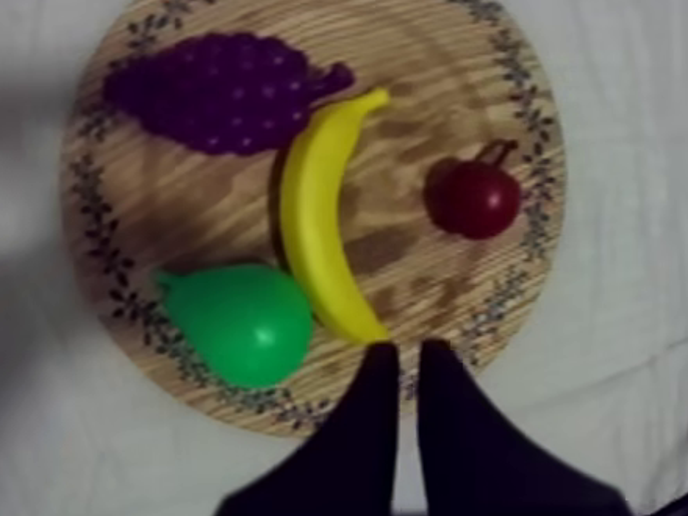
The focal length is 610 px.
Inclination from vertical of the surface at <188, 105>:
72 degrees
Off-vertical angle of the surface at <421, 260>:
88 degrees
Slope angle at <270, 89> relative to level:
12 degrees
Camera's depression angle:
77 degrees
